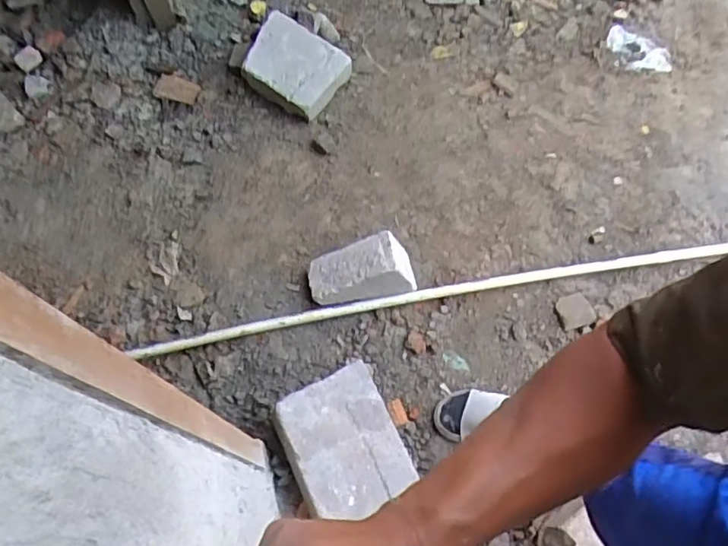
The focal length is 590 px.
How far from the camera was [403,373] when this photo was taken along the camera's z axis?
1.199m

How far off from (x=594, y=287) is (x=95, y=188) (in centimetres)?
118.2

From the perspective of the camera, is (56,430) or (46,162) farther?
(46,162)

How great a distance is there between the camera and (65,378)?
1.266 feet

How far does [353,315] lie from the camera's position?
4.039 feet

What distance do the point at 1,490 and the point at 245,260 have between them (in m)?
1.023

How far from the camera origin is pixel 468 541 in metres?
0.313

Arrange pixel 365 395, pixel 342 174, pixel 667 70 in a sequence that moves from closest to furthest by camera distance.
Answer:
pixel 365 395
pixel 342 174
pixel 667 70

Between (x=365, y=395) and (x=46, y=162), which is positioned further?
(x=46, y=162)

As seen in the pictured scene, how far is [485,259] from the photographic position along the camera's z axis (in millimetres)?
1302

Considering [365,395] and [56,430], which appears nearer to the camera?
[56,430]

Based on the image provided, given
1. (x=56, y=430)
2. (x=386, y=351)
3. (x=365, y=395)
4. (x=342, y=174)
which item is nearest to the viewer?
(x=56, y=430)

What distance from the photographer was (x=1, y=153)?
55.39 inches

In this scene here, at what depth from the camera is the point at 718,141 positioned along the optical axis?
1561 millimetres

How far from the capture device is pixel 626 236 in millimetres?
1376

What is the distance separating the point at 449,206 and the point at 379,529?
3.620ft

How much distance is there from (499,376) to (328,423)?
15.04 inches

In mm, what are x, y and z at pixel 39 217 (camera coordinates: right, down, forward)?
(-754, -130, 1362)

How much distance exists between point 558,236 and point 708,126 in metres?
0.603

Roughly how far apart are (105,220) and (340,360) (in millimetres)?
655

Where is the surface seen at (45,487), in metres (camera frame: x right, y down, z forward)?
(-0.177, 0.119, 0.326)

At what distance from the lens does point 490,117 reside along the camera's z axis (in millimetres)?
1503

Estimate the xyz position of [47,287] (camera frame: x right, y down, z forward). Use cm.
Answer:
(-68.4, 3.0, 126.6)
